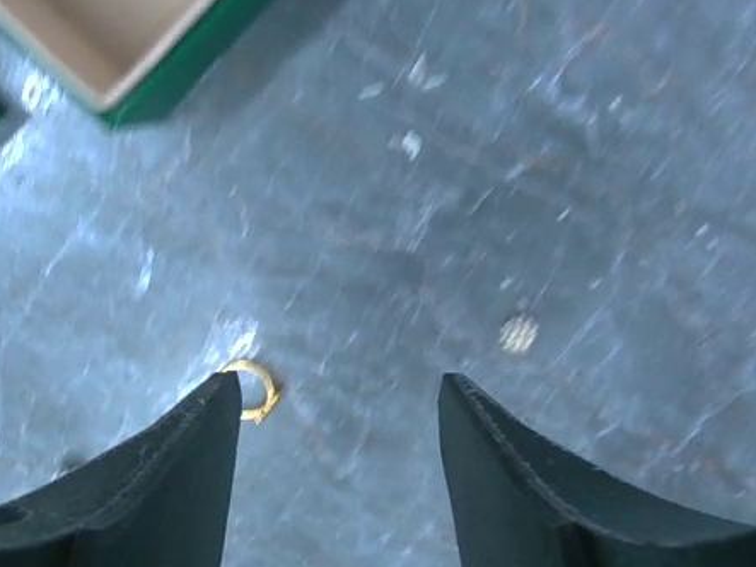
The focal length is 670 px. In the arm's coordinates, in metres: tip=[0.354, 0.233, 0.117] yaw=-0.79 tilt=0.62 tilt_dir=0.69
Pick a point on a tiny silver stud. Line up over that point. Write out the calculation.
Tiny silver stud: pixel (517, 333)
Going straight down, the gripper lands at: (322, 281)
Gap right in the image ≈ 0.076 m
Gap up in the image ≈ -0.023 m
Image right, in the arm's axes = (cos(yaw), sin(yaw)) = (cos(-0.79), sin(-0.79)) = (0.704, -0.710)
Image up, in the arm's axes = (-sin(yaw), cos(yaw)) = (0.710, 0.704)
Move = gap right × image right + gap up × image up = 0.076 × (0.704, -0.710) + (-0.023) × (0.710, 0.704) = (0.037, -0.070) m
Goal = tip + move = (0.354, 0.233) + (0.037, -0.070) = (0.391, 0.163) m
Distance to move = √(0.037² + (-0.070)²) = 0.079 m
Lined up before moving (within 0.02 m)? 0.079 ≥ 0.02, so no
